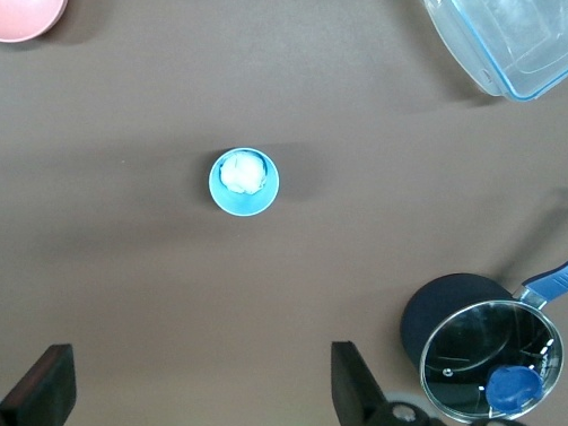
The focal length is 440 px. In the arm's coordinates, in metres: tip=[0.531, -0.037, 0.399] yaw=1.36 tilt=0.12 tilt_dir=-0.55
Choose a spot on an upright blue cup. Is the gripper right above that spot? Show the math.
Upright blue cup: at (244, 182)
Going straight down, the gripper lands at: (233, 165)
Gap right in the picture ≈ 0.013 m
Gap up in the picture ≈ -0.022 m
Picture right, in the arm's axes = (cos(yaw), sin(yaw)) = (cos(1.36), sin(1.36)) = (0.209, 0.978)
Picture up, in the arm's axes = (-sin(yaw), cos(yaw)) = (-0.978, 0.209)
Move = gap right × picture right + gap up × picture up = 0.013 × (0.209, 0.978) + (-0.022) × (-0.978, 0.209) = (0.024, 0.008) m
Goal = tip + move = (0.531, -0.037) + (0.024, 0.008) = (0.555, -0.029) m
Length of the move = √(0.024² + 0.008²) = 0.025 m
Lined up (within 0.02 m)? 0.025 ≥ 0.02, so no
